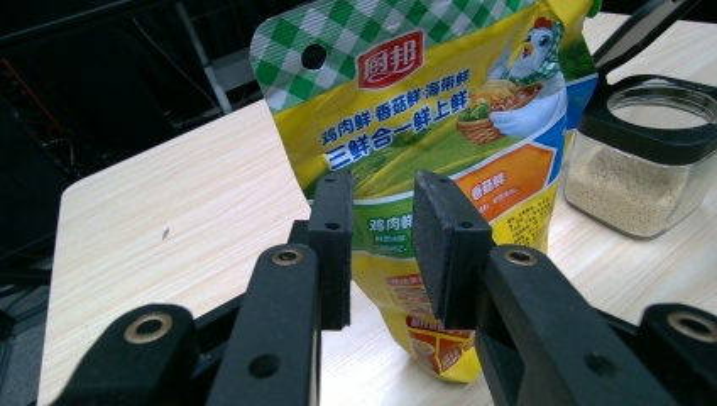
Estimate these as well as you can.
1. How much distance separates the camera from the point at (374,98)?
Approx. 4.8 in
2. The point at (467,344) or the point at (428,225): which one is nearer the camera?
The point at (428,225)
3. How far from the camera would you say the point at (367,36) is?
Approx. 4.1 in
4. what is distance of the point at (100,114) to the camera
Approx. 62.9 in
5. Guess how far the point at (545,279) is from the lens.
Approx. 2.6 in
